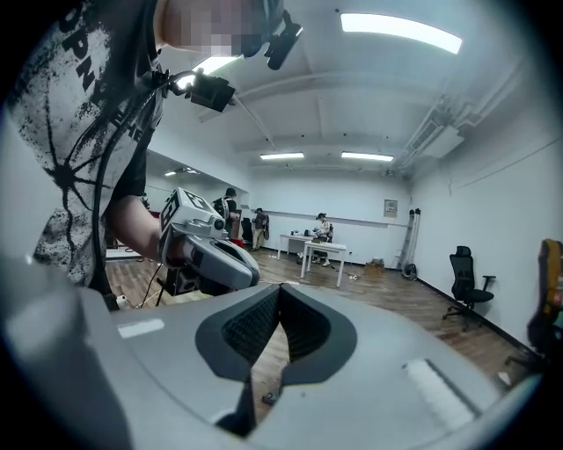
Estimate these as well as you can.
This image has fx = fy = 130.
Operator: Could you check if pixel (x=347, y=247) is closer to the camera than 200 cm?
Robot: nope
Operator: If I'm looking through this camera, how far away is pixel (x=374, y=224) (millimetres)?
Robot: About 3771 mm from the camera.
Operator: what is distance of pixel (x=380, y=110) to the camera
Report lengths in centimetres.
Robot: I'd estimate 174.2 cm.
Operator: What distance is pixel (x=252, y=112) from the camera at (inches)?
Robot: The camera is 91.1 in from pixel (x=252, y=112).
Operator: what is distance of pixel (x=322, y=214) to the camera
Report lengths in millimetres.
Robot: About 4162 mm from the camera.
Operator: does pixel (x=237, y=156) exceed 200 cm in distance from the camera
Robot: yep
